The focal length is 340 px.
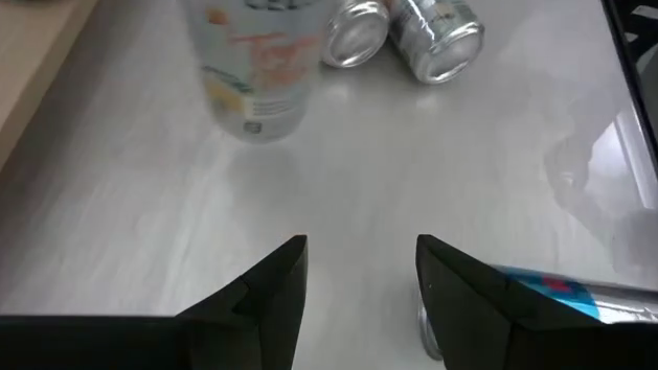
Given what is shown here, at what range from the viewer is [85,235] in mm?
191

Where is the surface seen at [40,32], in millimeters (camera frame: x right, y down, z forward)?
(-162, -85, 189)

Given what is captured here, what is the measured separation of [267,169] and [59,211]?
0.123 meters

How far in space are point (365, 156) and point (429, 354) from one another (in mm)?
134

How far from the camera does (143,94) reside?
0.238 m

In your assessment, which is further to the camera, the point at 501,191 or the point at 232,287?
the point at 501,191

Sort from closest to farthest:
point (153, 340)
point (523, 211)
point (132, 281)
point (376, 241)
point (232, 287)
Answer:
point (153, 340) < point (232, 287) < point (132, 281) < point (376, 241) < point (523, 211)

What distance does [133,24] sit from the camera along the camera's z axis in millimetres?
264

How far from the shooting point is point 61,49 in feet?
0.627

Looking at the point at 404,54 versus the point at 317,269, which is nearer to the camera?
the point at 317,269

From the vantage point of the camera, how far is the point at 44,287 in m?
0.176

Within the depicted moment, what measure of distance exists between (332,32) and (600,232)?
0.246m

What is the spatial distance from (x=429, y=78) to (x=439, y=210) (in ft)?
0.341

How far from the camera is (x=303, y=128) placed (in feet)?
0.817

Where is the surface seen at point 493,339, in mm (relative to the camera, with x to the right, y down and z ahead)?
(31, 29, 63)

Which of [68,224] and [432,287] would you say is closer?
[432,287]

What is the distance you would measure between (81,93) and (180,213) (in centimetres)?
11.6

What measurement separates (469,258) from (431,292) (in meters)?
0.014

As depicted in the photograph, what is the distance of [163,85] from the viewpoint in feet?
0.803

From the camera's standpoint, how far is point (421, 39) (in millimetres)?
243

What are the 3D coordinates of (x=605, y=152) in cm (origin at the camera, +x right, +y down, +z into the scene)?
(23.7, -2.8, 28.7)

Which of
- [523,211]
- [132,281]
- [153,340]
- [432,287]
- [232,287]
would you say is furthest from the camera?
[523,211]

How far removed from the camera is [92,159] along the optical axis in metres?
0.211
